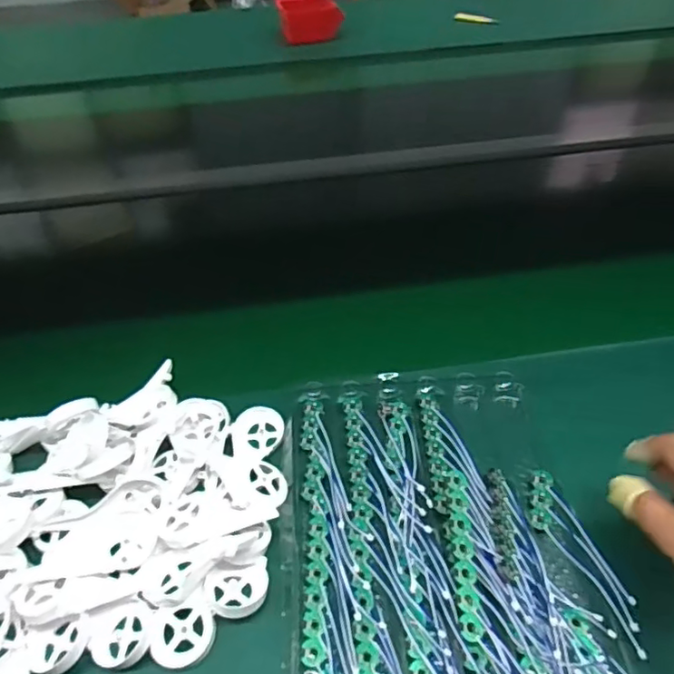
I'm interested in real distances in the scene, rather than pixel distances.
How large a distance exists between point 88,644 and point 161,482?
122mm

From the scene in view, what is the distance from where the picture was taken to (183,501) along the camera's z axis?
475 millimetres

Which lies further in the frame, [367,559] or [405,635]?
[367,559]

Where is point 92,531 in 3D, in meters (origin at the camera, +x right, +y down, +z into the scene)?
(-0.192, 0.153, 0.460)

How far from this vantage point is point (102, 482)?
48.4cm

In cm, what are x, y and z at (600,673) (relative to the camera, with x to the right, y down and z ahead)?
(17.1, 21.8, 37.6)

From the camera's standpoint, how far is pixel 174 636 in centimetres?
40.9

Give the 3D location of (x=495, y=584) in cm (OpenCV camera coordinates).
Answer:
(11.3, 17.7, 41.3)

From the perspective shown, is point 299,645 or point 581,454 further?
point 581,454

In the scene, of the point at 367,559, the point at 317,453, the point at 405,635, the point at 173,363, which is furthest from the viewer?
the point at 173,363

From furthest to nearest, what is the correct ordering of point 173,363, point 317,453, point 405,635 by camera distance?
point 173,363
point 317,453
point 405,635

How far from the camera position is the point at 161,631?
1.352ft

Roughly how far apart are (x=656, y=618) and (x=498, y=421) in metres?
0.268

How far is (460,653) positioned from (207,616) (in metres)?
0.178

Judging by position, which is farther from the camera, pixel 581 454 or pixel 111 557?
pixel 581 454

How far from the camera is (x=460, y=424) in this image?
20.74 inches

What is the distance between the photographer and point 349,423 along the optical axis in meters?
0.528

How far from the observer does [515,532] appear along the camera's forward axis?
1.442 feet

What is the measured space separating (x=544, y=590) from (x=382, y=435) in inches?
6.98

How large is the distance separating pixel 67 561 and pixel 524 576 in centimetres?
34.0

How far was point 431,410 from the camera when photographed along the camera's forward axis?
53.3cm

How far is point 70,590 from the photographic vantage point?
41.9 centimetres

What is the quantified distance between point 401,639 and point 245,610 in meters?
0.113
